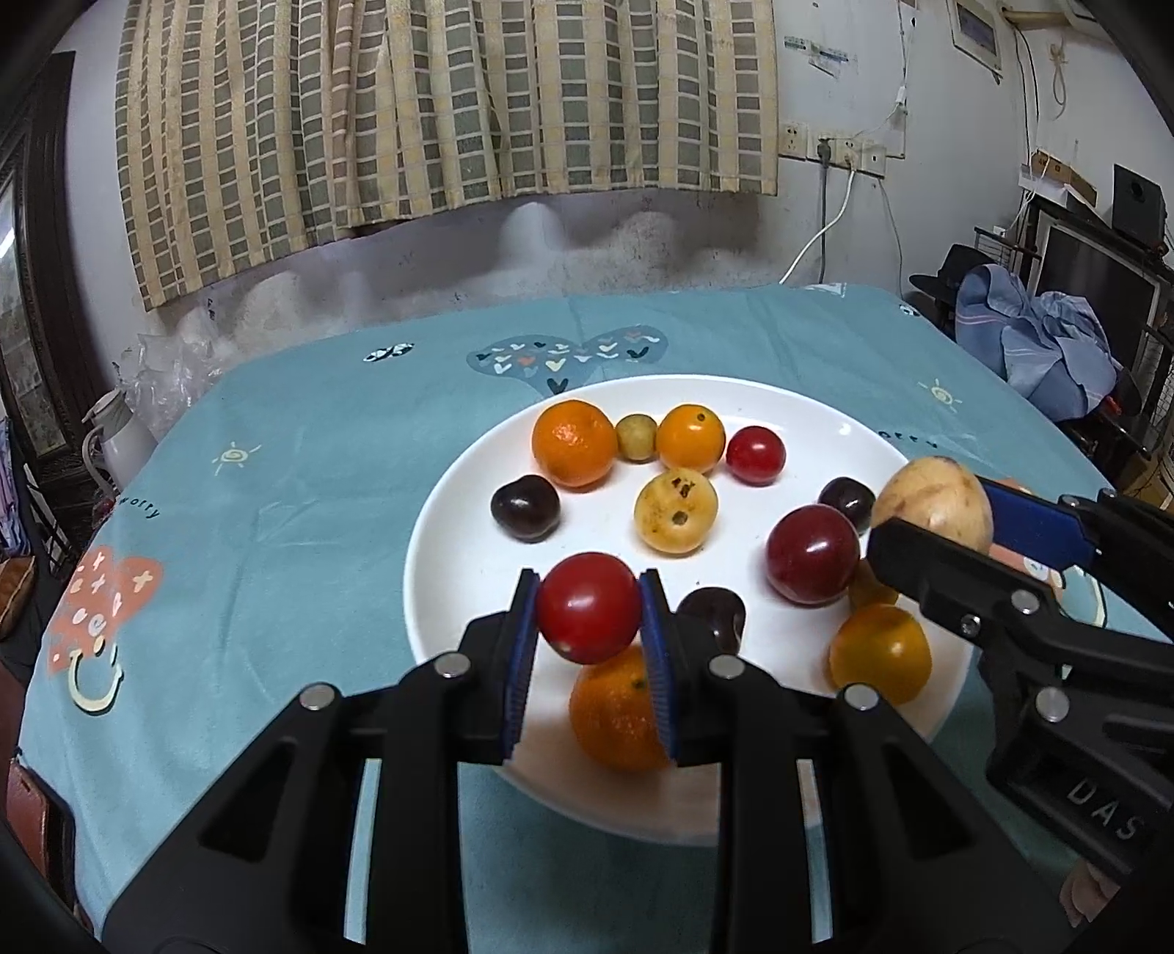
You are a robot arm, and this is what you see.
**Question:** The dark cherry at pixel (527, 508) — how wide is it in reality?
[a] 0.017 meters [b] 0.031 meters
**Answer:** b

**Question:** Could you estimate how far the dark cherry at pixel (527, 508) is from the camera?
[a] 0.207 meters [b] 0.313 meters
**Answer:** a

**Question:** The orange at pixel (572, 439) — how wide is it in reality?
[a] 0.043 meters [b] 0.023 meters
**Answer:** a

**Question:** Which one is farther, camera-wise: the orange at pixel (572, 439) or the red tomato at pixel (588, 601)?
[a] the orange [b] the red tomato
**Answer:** a

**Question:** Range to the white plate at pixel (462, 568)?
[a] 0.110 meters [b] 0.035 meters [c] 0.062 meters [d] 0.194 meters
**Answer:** d

